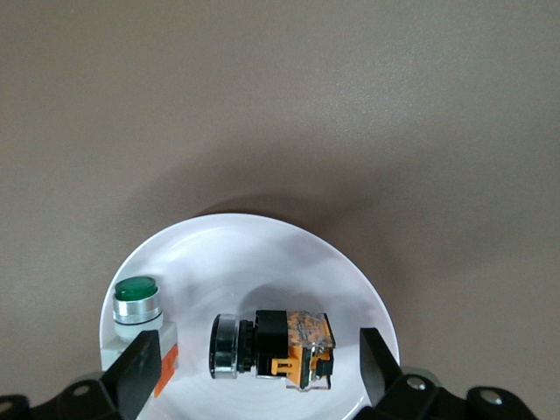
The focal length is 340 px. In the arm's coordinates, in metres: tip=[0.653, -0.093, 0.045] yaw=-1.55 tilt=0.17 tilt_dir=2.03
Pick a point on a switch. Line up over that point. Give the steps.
Switch: pixel (272, 346)
Going straight down, the gripper lands at: (276, 292)
Offset right in the picture: about 0.004 m
Offset up in the picture: about -0.015 m
Picture right, in the arm's axes = (cos(yaw), sin(yaw)) = (cos(-1.55), sin(-1.55)) = (0.021, -1.000)
Picture up, in the arm's axes = (-sin(yaw), cos(yaw)) = (1.000, 0.021)
Move = offset right * picture right + offset up * picture up = 0.004 * (0.021, -1.000) + (-0.015) * (1.000, 0.021) = (-0.015, -0.004) m
Target = tip + move = (0.653, -0.093) + (-0.015, -0.004) = (0.638, -0.097) m
Length of the move = sqrt((-0.015)^2 + (-0.004)^2) = 0.016 m
Lined up before moving (within 0.02 m)? 0.016 < 0.02, so yes
